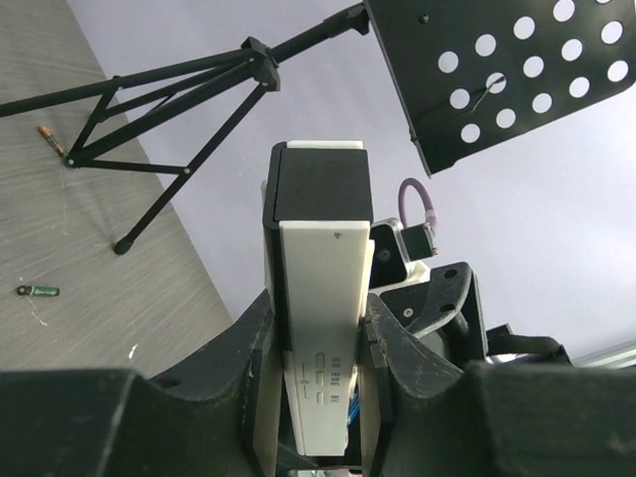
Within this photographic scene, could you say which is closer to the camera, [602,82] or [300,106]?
[602,82]

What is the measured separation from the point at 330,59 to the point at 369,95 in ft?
0.298

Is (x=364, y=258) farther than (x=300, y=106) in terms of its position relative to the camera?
No

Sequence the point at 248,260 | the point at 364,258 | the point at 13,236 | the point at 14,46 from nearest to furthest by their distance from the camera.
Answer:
1. the point at 364,258
2. the point at 13,236
3. the point at 14,46
4. the point at 248,260

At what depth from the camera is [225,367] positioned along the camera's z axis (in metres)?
0.082

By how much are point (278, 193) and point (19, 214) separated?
20.08 inches

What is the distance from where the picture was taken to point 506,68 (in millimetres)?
494

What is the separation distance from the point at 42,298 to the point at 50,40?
42.9 centimetres

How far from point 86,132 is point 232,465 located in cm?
59.6

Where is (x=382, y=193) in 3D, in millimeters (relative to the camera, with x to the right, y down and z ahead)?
(120, -82, 818)

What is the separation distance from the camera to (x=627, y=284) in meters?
0.811

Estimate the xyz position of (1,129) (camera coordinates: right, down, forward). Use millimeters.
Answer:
(-367, -127, 517)

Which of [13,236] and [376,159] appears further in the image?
[376,159]

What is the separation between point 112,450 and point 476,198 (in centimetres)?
82.7

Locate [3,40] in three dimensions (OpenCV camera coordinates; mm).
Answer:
(-407, -256, 578)

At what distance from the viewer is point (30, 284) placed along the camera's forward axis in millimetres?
469

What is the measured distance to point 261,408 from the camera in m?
0.088

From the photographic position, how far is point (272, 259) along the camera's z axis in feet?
0.321

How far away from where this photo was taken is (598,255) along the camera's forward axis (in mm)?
803

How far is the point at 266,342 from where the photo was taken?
9.8cm

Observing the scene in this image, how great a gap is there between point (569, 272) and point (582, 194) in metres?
0.146

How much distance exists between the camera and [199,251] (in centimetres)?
85.6

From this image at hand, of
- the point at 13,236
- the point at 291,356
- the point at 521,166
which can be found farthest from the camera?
the point at 521,166
